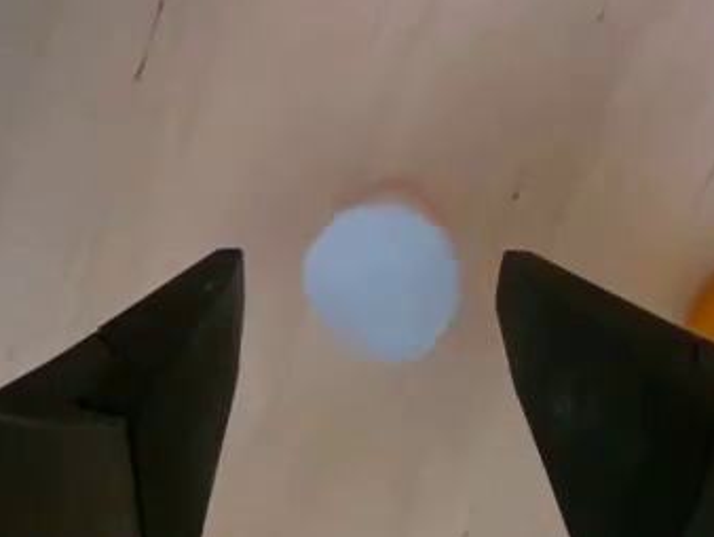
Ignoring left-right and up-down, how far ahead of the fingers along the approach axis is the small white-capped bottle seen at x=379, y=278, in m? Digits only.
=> 0.007
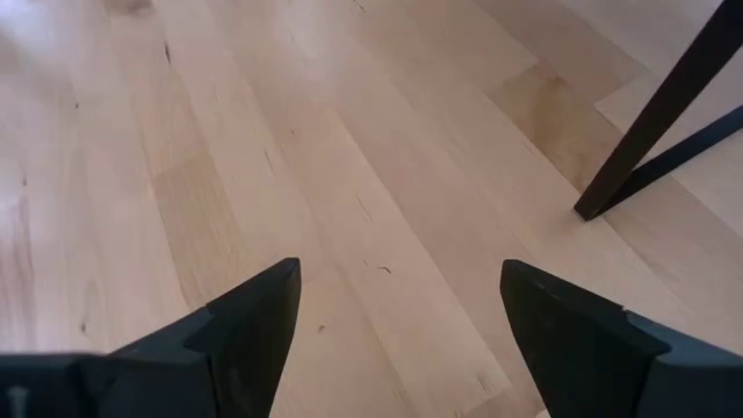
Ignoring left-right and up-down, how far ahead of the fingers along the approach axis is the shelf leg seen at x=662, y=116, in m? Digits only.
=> 0.037
